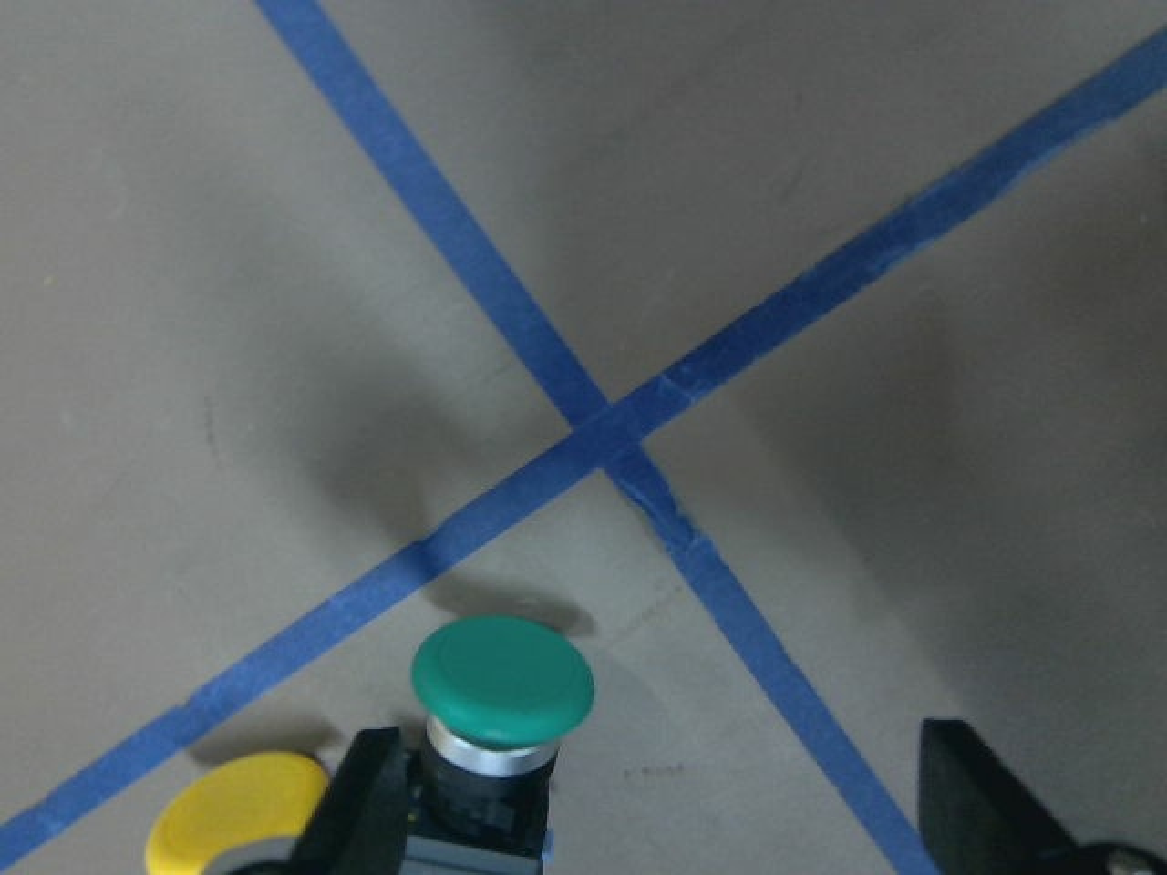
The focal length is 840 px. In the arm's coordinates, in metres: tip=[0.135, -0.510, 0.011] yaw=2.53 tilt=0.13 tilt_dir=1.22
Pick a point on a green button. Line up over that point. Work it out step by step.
Green button: at (504, 682)
Where the gripper would land: (640, 671)
Offset right in the image ≈ -0.029 m
Offset up in the image ≈ 0.007 m
Image right, in the arm's axes = (cos(yaw), sin(yaw)) = (cos(2.53), sin(2.53)) = (-0.819, 0.574)
Image up, in the arm's axes = (-sin(yaw), cos(yaw)) = (-0.574, -0.819)
Move = offset right * image right + offset up * image up = -0.029 * (-0.819, 0.574) + 0.007 * (-0.574, -0.819) = (0.020, -0.022) m
Goal = tip + move = (0.135, -0.510) + (0.020, -0.022) = (0.155, -0.532) m
Distance to move = sqrt(0.020^2 + (-0.022)^2) = 0.030 m
Lined up to begin with (within 0.02 m)? 0.030 >= 0.02, so no
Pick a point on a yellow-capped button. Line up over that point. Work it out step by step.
Yellow-capped button: at (261, 797)
Where the gripper would land: (640, 671)
Offset right in the image ≈ -0.083 m
Offset up in the image ≈ -0.023 m
Image right, in the arm's axes = (cos(yaw), sin(yaw)) = (cos(2.53), sin(2.53)) = (-0.819, 0.574)
Image up, in the arm's axes = (-sin(yaw), cos(yaw)) = (-0.574, -0.819)
Move = offset right * image right + offset up * image up = -0.083 * (-0.819, 0.574) + (-0.023) * (-0.574, -0.819) = (0.081, -0.029) m
Goal = tip + move = (0.135, -0.510) + (0.081, -0.029) = (0.216, -0.539) m
Distance to move = sqrt(0.081^2 + (-0.029)^2) = 0.086 m
Lined up to begin with (within 0.02 m)? 0.086 >= 0.02, so no
